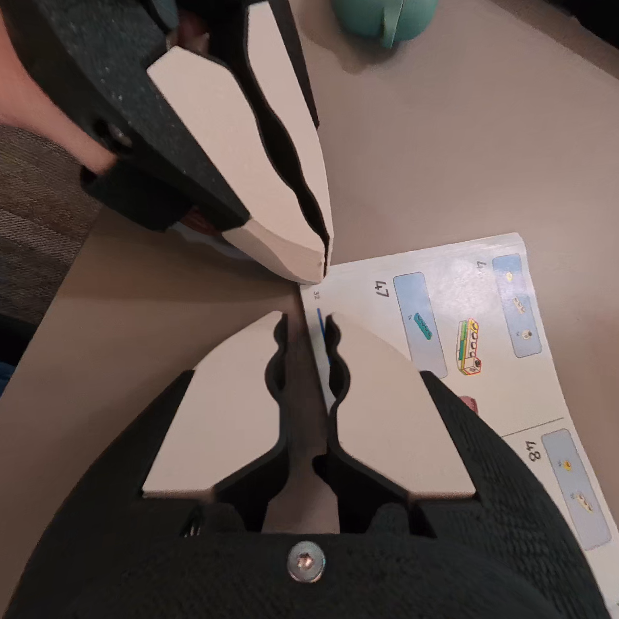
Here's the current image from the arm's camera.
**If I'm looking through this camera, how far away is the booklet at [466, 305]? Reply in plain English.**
Measured from the camera, the booklet at [466, 305] is 16.9 cm away.

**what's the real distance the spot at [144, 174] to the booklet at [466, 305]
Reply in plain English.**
The booklet at [466, 305] lies at a distance from the spot at [144, 174] of about 15.2 cm.

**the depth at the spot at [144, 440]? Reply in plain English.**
Seen from the camera, the spot at [144, 440] lies at a depth of 7.1 cm.

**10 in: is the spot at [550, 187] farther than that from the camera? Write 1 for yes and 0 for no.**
0

